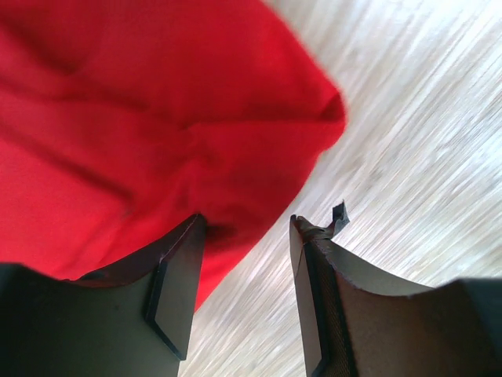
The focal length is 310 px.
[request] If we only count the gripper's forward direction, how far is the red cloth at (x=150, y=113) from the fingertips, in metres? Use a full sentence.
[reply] In the gripper's forward direction, the gap from the tips to the red cloth measures 0.026 m.
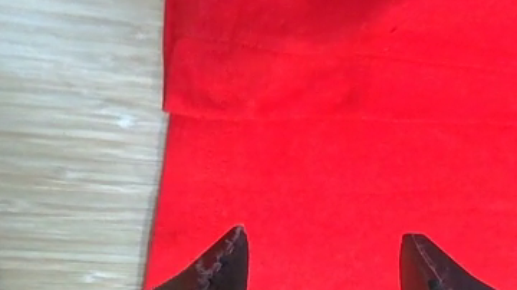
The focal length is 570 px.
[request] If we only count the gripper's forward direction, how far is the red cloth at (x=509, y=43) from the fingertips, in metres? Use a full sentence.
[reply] In the gripper's forward direction, the gap from the tips to the red cloth measures 0.097 m.
